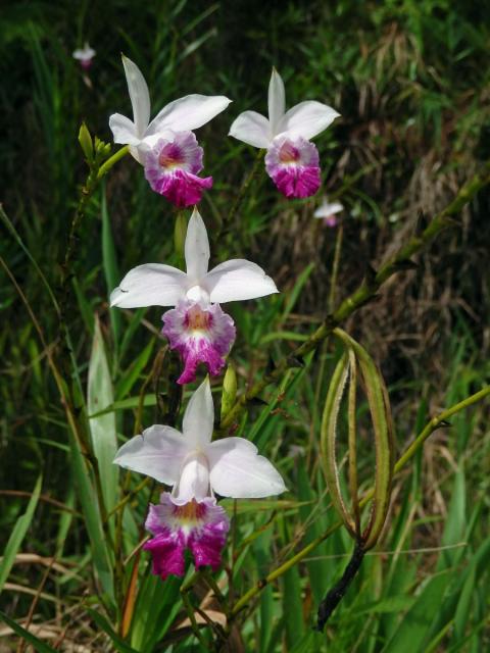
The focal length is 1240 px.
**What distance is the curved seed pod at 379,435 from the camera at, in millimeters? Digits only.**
478

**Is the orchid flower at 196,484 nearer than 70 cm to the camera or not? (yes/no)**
yes

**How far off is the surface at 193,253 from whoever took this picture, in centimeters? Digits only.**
53.3

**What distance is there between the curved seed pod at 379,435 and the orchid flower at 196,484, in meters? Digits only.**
0.082

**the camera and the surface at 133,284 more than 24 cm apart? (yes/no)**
yes

